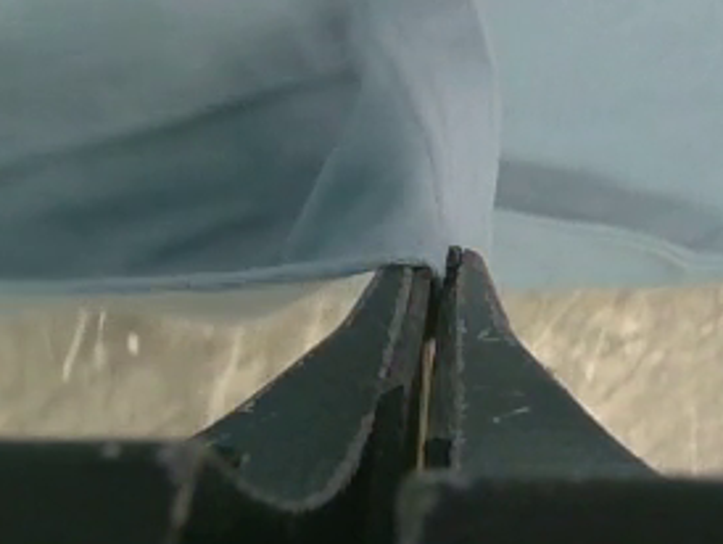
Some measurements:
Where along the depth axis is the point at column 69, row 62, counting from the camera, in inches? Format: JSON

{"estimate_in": 12.4}

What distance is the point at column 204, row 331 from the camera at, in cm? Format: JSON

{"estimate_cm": 35.8}

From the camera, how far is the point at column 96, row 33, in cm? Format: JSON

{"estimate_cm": 31.8}

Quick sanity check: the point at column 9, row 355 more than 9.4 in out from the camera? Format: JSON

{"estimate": true}

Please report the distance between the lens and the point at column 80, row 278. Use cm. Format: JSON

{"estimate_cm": 32.8}

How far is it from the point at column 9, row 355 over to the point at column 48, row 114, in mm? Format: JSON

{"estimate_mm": 72}

